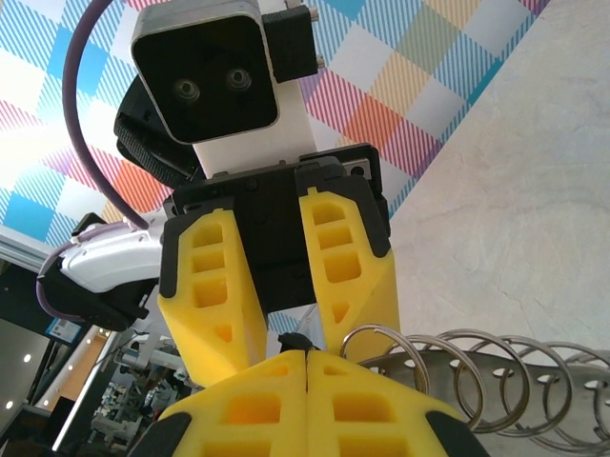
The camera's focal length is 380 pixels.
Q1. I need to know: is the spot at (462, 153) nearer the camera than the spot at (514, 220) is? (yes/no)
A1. no

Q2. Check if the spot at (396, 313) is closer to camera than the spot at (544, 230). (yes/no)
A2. yes

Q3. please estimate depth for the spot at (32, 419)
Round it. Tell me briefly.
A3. I'd estimate 321 cm.

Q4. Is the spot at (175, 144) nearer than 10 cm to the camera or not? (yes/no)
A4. no

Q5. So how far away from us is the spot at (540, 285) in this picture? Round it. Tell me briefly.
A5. Close to 37 cm.

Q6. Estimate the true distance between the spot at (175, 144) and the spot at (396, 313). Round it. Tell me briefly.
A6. Estimated: 16 cm.

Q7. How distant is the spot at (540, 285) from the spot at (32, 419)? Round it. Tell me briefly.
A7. Roughly 413 cm.

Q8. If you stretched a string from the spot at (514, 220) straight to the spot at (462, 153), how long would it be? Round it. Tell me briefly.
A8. Roughly 20 cm.

